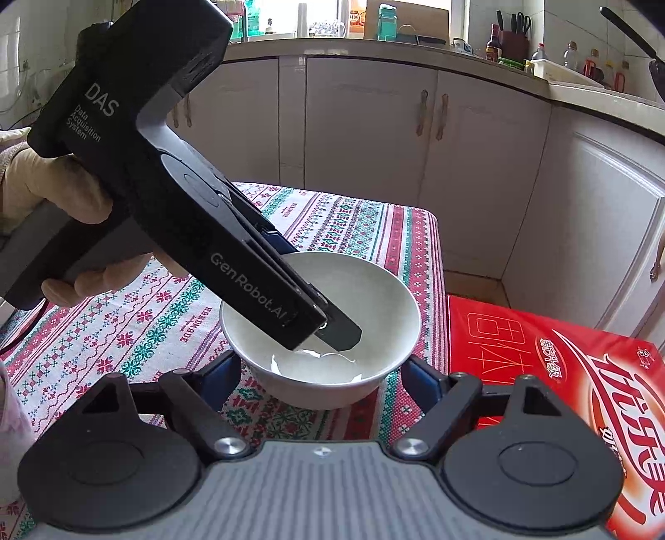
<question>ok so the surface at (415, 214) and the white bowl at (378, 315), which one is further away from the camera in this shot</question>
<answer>surface at (415, 214)</answer>
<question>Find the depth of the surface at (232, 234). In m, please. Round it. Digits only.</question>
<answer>0.09</answer>
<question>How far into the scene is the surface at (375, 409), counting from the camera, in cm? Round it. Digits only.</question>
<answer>18</answer>
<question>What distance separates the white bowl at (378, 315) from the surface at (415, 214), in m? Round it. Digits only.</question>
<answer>0.26</answer>
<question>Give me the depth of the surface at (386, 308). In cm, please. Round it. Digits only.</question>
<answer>18</answer>
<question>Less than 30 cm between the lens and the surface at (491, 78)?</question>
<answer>Nope</answer>
